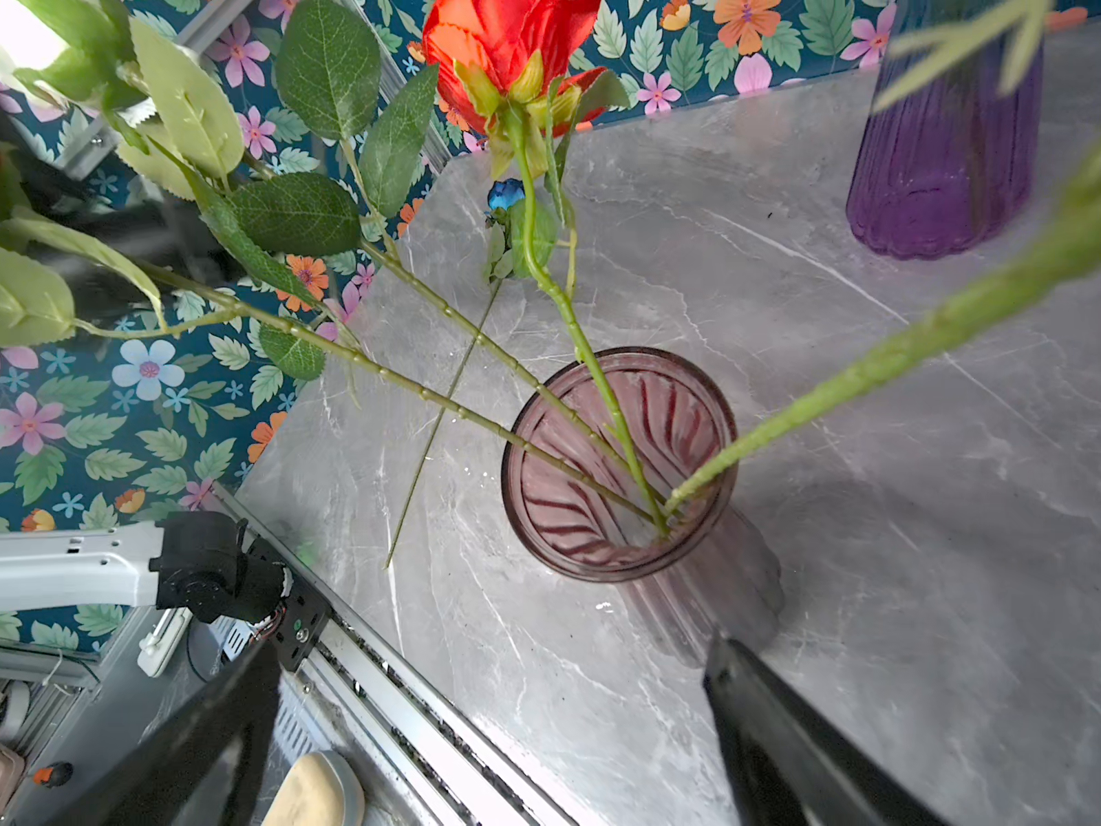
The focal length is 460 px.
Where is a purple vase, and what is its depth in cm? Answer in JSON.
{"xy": [944, 167], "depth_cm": 31.1}
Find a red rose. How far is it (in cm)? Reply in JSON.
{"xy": [485, 36], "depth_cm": 17.7}
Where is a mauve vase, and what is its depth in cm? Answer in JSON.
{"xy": [696, 583], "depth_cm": 21.3}
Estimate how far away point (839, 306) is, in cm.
38.4
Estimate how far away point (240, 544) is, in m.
0.536
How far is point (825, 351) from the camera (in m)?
0.373
